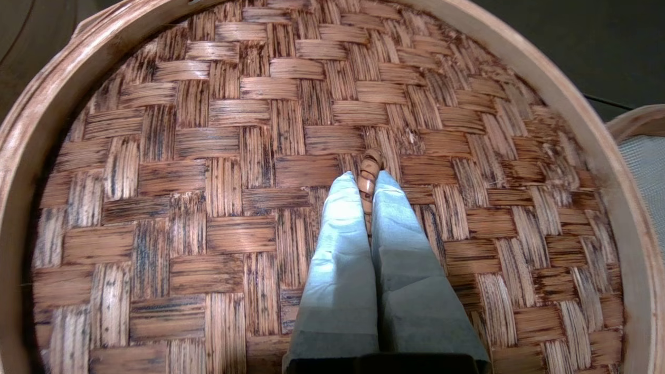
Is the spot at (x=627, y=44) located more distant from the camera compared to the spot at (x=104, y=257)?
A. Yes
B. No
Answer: A
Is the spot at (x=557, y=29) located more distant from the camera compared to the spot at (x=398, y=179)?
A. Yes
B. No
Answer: A
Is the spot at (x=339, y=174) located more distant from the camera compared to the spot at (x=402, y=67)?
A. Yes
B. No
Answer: B
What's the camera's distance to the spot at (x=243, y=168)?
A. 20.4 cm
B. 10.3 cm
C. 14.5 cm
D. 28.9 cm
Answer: C
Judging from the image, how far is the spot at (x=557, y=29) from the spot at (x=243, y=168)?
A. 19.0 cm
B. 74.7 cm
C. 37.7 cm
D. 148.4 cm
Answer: C
